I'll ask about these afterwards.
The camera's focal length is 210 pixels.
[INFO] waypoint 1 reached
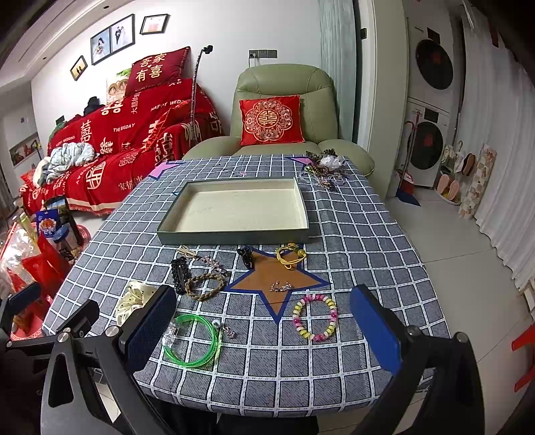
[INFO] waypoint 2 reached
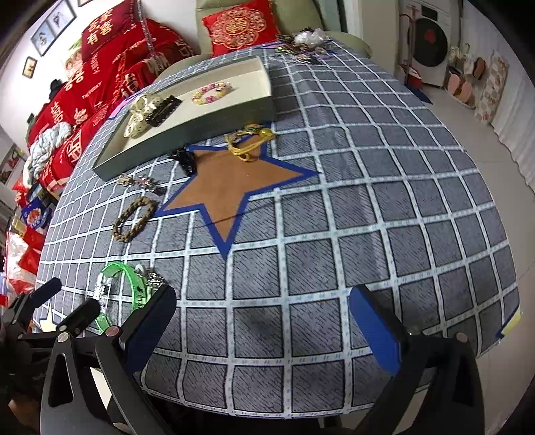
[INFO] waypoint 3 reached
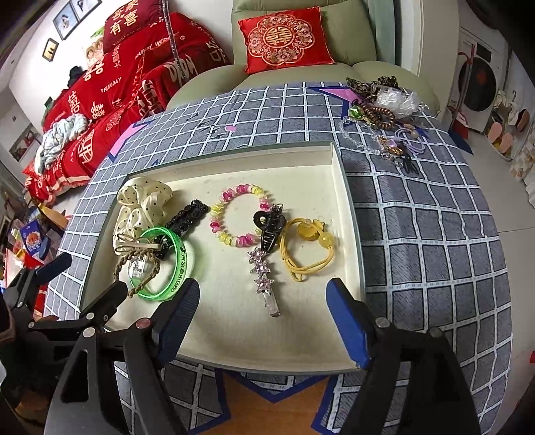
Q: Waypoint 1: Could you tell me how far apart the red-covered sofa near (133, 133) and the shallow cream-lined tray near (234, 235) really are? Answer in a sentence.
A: As the crow flies, the red-covered sofa near (133, 133) to the shallow cream-lined tray near (234, 235) is 185.2cm.
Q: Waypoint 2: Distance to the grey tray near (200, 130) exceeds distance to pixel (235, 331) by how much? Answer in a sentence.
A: The range offset of the grey tray near (200, 130) beyond pixel (235, 331) is 8.8cm.
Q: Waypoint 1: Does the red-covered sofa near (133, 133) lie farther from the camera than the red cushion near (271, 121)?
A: yep
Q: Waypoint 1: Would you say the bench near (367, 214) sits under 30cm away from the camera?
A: nope
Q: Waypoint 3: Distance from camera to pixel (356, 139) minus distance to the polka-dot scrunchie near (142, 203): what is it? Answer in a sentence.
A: From the camera, pixel (356, 139) is more distant than the polka-dot scrunchie near (142, 203) by 3.3cm.
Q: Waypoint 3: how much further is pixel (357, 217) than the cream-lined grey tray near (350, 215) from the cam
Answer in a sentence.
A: Seen from the camera, pixel (357, 217) lies further off than the cream-lined grey tray near (350, 215) by about 2.9cm.
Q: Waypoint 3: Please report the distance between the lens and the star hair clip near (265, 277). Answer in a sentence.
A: The camera depth at the star hair clip near (265, 277) is 17.2cm.
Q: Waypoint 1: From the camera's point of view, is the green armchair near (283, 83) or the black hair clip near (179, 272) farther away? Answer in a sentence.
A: Comparing the green armchair near (283, 83) and the black hair clip near (179, 272), the more distant object is the green armchair.
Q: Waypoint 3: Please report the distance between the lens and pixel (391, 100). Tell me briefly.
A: The z-distance from the camera to pixel (391, 100) is 21.8cm.
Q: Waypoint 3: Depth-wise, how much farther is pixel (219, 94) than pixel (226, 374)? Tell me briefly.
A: The depth of pixel (219, 94) exceeds that of pixel (226, 374) by 48.6cm.
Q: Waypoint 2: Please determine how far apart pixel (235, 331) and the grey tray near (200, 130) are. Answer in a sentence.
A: The actual distance between pixel (235, 331) and the grey tray near (200, 130) is close to 21.4cm.
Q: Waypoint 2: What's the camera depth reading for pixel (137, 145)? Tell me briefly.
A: In camera coordinates, pixel (137, 145) has a depth of 21.7cm.
